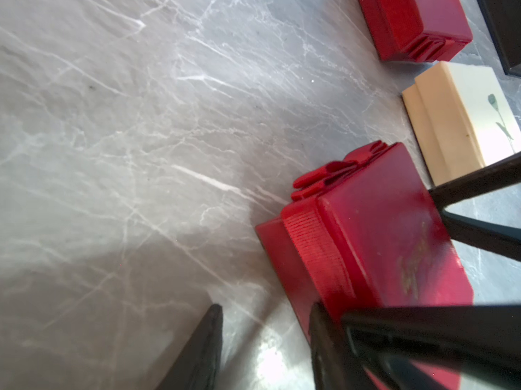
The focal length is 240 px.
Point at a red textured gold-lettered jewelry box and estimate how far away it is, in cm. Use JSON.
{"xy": [412, 10], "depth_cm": 16.7}
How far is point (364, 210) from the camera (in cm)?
8.6
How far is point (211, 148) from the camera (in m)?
0.114
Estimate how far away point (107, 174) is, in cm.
9.3
